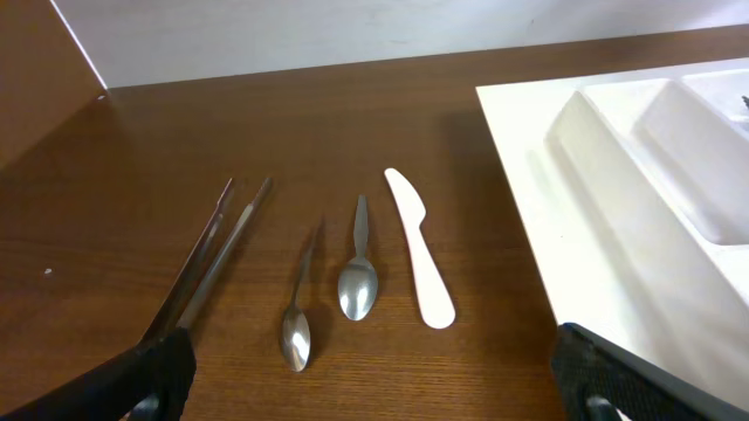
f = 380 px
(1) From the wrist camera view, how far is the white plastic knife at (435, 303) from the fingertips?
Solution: approximately 17.5 centimeters
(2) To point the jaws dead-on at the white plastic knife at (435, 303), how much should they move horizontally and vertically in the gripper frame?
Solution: right 4.2 centimeters, down 10.0 centimeters
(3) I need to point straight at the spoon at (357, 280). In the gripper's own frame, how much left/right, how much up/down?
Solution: left 1.3 centimeters, down 9.0 centimeters
